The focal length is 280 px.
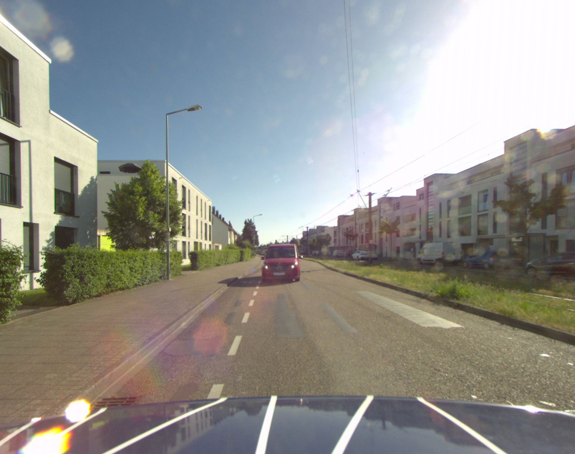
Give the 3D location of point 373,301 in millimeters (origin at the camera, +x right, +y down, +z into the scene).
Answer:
(2625, 2324, 8757)

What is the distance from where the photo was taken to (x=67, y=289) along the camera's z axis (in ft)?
22.9

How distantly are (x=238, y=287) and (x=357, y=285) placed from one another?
545cm

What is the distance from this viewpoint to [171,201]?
1554 centimetres

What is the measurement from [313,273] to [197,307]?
480 inches

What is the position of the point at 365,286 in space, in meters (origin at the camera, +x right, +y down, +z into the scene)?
(3.26, 2.58, 12.05)

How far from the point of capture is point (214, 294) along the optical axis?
34.0 feet

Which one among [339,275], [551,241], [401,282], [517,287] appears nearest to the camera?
[401,282]

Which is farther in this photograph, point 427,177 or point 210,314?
point 427,177

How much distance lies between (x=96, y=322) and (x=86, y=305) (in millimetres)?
2259

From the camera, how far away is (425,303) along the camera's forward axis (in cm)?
815

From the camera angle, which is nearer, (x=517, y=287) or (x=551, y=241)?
(x=517, y=287)

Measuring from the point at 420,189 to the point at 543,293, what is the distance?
1788 inches

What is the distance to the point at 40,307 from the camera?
728cm

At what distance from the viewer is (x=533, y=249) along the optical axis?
25.3 metres

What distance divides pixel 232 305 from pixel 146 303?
2.57 meters

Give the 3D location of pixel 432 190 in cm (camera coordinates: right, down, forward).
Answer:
(2247, -537, 4634)

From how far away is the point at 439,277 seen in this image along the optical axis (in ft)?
51.6

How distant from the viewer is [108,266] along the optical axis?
878cm

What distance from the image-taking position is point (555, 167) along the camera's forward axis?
2705 centimetres

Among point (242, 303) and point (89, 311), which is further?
point (242, 303)

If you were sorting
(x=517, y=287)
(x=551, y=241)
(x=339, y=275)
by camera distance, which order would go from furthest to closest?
(x=551, y=241)
(x=339, y=275)
(x=517, y=287)

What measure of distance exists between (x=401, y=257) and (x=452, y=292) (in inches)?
1703
